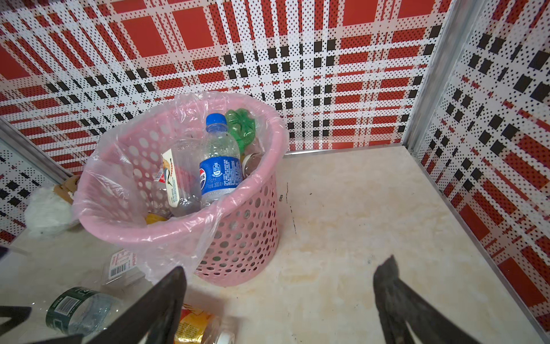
What lateral offset separates the cream-label bottle at (x=174, y=179) from the gripper's fingertips? In mm, please.

Left: 145 millimetres

If the hand keeps moving straight where it points, how far until the fingertips are level with the blue-label bottle at (x=220, y=170)? In mm, please.

Approximately 163 millimetres

Is the green bottle at (x=241, y=125) less than 500 millimetres away from the gripper tips or not? Yes or no?

Yes

Along the gripper's pointing direction, would the cream-label bottle at (x=174, y=179) lie beyond a 70 millimetres advance? Yes or no?

Yes

Is the gripper more to the left than the blue-label bottle at (x=220, y=170) is? Yes or no?

No

